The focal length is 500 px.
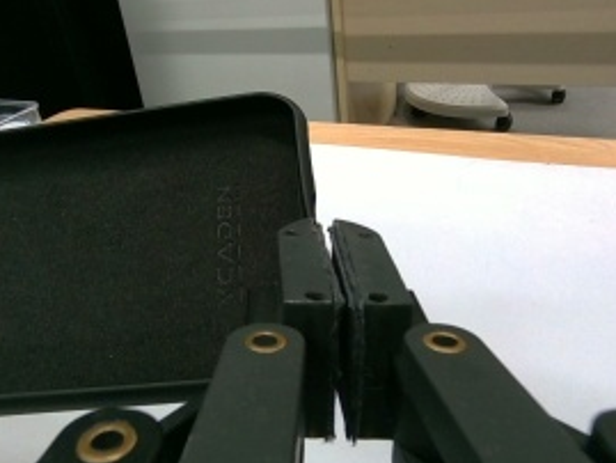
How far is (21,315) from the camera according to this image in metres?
0.095

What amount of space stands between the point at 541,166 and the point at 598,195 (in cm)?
4.8

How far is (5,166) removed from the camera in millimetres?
122

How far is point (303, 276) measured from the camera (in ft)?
0.261

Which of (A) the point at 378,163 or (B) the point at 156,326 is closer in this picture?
(B) the point at 156,326

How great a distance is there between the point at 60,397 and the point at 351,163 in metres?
0.333

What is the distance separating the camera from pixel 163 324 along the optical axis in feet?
0.302

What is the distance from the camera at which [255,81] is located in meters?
1.597

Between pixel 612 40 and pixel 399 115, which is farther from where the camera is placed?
pixel 399 115

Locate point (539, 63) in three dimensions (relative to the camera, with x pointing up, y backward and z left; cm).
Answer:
(42.2, -127.4, -57.7)

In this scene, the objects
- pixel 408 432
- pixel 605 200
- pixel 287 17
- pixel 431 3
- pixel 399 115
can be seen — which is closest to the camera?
pixel 408 432

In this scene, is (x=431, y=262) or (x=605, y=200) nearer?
(x=431, y=262)

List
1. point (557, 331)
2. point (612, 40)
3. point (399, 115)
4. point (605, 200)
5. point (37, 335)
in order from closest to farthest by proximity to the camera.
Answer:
point (37, 335)
point (557, 331)
point (605, 200)
point (612, 40)
point (399, 115)

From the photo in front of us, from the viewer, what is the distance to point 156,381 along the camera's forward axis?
0.087 meters

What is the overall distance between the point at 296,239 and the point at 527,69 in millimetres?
1390

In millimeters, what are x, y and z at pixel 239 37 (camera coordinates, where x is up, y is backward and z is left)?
(599, -1529, 214)

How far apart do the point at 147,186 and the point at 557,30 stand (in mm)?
1358

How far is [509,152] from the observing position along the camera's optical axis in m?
0.428

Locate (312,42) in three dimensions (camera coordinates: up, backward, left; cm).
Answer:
(54.8, -144.5, -1.2)

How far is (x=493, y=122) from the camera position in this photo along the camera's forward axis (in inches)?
72.04

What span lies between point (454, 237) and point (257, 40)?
136.5cm

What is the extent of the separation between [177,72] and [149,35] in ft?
0.488

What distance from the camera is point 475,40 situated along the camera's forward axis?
1.302m
